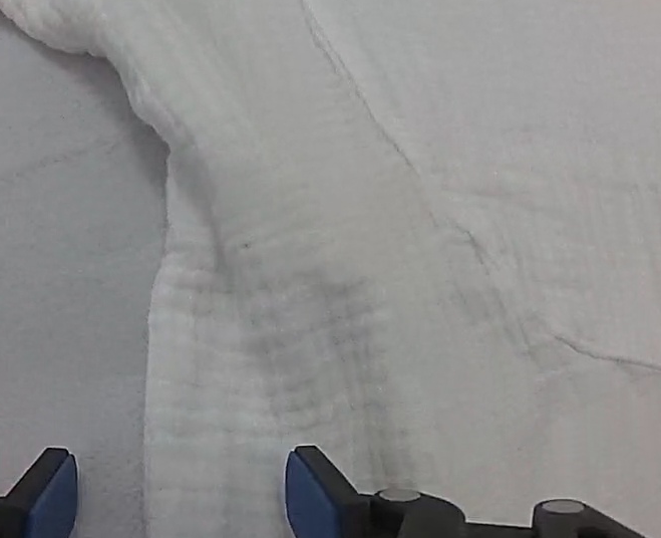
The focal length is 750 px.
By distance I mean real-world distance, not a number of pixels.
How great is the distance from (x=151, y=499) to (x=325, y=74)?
133 mm

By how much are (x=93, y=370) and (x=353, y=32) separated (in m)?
0.134

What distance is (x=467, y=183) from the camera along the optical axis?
0.223 m

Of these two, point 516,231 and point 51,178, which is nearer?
point 51,178

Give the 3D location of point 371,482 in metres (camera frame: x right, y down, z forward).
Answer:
(0.011, 0.052, 0.180)

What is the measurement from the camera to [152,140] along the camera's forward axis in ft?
0.658

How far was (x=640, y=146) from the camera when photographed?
0.256m

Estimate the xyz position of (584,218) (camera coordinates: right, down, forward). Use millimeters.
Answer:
(82, -16, 232)

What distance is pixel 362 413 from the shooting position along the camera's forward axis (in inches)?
7.33

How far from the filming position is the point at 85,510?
6.31 inches

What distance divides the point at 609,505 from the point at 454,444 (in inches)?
2.12

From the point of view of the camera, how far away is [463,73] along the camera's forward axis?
24.1 cm

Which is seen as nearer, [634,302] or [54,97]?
[54,97]

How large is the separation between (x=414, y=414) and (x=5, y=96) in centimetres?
14.1

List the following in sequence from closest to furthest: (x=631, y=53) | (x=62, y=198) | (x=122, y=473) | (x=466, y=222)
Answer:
1. (x=122, y=473)
2. (x=62, y=198)
3. (x=466, y=222)
4. (x=631, y=53)

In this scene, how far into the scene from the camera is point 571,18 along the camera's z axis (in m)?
0.274

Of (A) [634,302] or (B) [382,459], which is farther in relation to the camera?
(A) [634,302]

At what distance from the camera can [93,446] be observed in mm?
166

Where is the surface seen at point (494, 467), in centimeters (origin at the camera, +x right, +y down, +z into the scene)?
(4.5, 5.1, 19.2)

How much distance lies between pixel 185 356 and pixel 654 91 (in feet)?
0.686

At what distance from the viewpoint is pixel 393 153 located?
21.9 cm

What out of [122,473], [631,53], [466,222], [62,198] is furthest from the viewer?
[631,53]

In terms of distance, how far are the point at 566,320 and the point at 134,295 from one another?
0.404 feet
